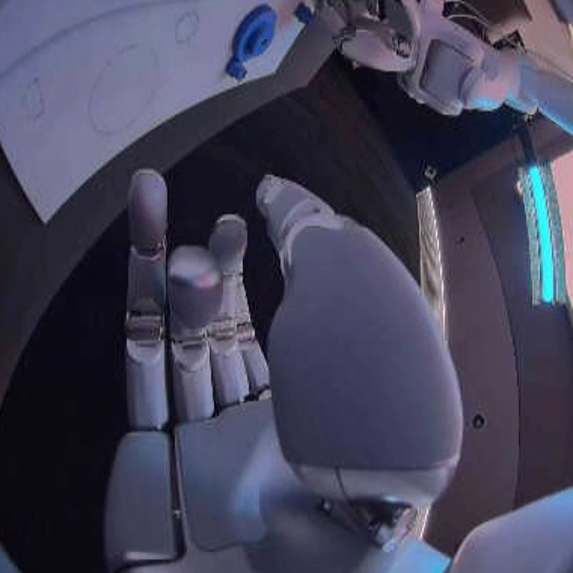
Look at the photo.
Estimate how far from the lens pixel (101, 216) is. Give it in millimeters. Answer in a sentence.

Pixel (101, 216) appears at a camera distance of 181 mm.

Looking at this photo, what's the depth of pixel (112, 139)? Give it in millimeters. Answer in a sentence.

The z-distance from the camera to pixel (112, 139) is 116 mm.

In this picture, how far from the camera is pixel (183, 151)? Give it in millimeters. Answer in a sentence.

Pixel (183, 151) is at a depth of 270 mm.

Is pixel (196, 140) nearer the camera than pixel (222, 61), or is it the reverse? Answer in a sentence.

Of pixel (196, 140) and pixel (222, 61), the shallower in depth is pixel (222, 61).

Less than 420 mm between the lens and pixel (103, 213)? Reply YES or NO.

YES

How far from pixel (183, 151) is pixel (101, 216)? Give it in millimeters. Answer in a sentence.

The distance from pixel (101, 216) to pixel (183, 151) is 151 mm.

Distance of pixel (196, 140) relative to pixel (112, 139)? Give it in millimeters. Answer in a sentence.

The direct distance between pixel (112, 139) and pixel (196, 140) works out to 194 mm.

